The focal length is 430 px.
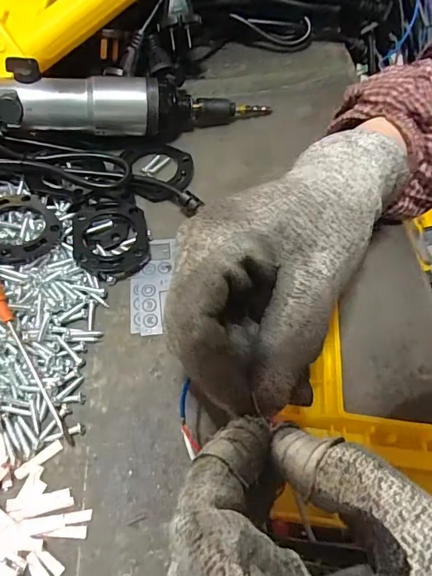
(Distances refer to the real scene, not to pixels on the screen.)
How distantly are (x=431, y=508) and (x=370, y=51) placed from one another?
414mm

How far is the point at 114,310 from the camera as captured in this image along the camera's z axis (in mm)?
267

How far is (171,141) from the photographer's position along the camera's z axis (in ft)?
1.089

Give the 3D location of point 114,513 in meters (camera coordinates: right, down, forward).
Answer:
(-0.052, 0.111, 0.212)

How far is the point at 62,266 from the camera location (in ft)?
0.881

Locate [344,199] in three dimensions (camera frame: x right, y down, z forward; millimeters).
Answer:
(55, -39, 201)

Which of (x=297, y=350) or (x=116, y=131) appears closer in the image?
(x=297, y=350)

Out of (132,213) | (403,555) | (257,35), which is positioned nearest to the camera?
(403,555)

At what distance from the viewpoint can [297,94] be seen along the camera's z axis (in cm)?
36.3

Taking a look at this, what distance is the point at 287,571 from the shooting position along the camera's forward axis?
0.117m

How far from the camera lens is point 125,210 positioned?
295 mm

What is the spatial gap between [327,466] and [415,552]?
1.16 inches

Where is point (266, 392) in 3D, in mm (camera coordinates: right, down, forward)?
(17, 39, 167)

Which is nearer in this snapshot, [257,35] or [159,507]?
[159,507]

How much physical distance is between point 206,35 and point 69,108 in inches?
6.25

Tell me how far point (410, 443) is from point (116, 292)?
0.178 m

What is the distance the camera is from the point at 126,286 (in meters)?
0.274

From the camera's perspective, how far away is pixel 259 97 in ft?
1.189

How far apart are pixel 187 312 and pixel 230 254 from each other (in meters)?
0.028

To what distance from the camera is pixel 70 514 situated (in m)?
0.209

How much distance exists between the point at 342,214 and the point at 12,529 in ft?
0.693

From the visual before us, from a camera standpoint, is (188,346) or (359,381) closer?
(188,346)

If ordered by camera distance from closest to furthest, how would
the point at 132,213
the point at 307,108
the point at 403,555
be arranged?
the point at 403,555 → the point at 132,213 → the point at 307,108
